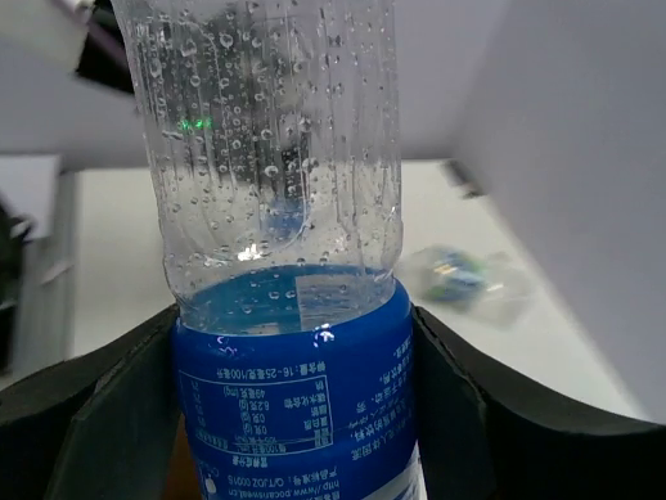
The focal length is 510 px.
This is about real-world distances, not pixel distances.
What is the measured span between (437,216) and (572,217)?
0.746 ft

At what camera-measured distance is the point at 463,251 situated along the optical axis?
0.849 m

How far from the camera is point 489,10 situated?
0.877 m

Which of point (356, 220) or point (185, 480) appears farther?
point (185, 480)

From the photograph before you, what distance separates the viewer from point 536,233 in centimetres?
81.8

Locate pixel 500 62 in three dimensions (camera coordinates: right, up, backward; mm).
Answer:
(286, 321, -869)

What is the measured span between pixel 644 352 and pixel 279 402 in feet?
2.302

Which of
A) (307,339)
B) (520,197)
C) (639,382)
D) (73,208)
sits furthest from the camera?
(520,197)

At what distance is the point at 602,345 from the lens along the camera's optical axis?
2.343 feet

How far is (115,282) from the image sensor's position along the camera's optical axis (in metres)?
0.659

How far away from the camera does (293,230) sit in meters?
0.110

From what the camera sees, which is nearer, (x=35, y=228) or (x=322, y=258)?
(x=322, y=258)

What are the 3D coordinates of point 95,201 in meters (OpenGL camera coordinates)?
(-0.363, 0.075, -0.761)

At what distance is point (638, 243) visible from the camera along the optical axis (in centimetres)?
65.5

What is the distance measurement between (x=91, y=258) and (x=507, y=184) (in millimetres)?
671

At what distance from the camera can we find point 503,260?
85.4cm

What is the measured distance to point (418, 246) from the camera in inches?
32.83

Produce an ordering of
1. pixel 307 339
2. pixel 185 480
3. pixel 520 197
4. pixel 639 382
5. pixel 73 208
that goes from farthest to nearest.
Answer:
pixel 520 197 > pixel 73 208 > pixel 639 382 > pixel 185 480 > pixel 307 339

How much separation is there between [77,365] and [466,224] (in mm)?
862

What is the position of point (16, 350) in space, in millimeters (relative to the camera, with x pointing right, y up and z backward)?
(-360, -114, -556)

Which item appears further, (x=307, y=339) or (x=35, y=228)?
(x=35, y=228)

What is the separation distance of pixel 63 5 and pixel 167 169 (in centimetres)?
34.2

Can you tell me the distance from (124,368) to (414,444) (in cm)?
7.3
